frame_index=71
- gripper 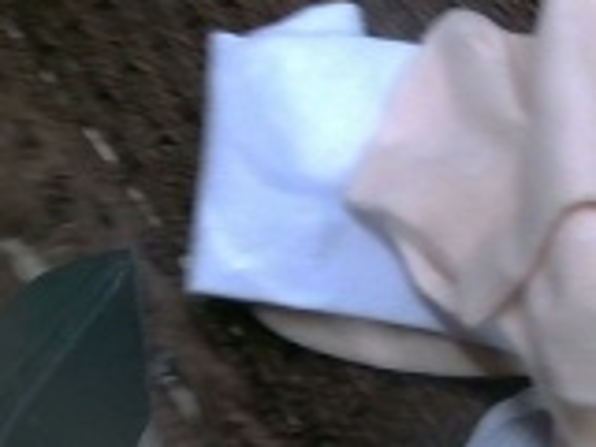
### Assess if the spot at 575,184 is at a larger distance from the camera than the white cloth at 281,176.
No

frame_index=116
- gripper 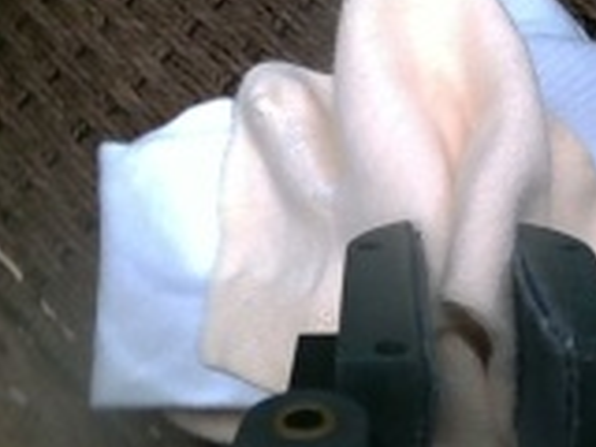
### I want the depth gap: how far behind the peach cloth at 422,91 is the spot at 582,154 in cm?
3.7cm

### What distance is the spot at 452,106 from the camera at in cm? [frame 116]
13.6cm

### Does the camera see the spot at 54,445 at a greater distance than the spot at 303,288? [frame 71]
No

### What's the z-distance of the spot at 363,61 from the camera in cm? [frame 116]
14.3cm

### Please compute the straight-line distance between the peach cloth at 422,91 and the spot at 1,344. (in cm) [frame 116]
13.1cm

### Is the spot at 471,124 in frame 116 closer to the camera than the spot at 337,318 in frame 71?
Yes

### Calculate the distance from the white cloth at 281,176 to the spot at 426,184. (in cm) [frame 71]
4.0cm

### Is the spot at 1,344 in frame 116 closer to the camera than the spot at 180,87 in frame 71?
Yes

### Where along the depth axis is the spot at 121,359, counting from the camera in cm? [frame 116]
21.9cm

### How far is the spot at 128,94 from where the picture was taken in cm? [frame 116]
27.0cm

